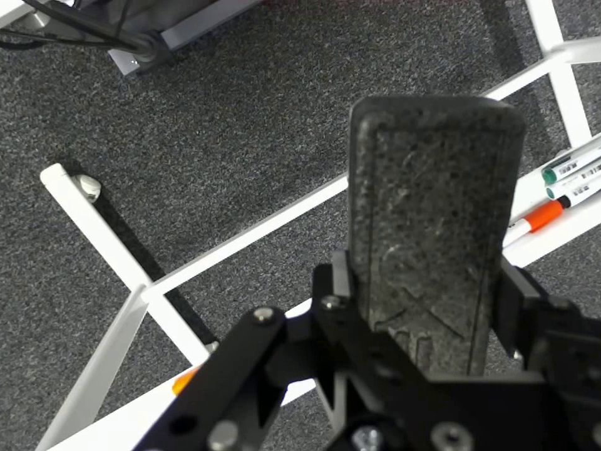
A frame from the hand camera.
Q1. I want to know how far the spot at (200, 399) is from the dark block seen at (438, 206). Answer in meters.
A1. 0.089 metres

Q2. I want the one farther from the camera, the spot at (200, 399) or the dark block seen at (438, 206).
A2. the dark block seen at (438, 206)

Q3. Determine whether the spot at (84, 283) is positioned farther from the camera than the spot at (439, 309).
A3. yes

Q4. What's the camera depth reading for the spot at (551, 68)? Answer in meters.
A4. 1.079 metres

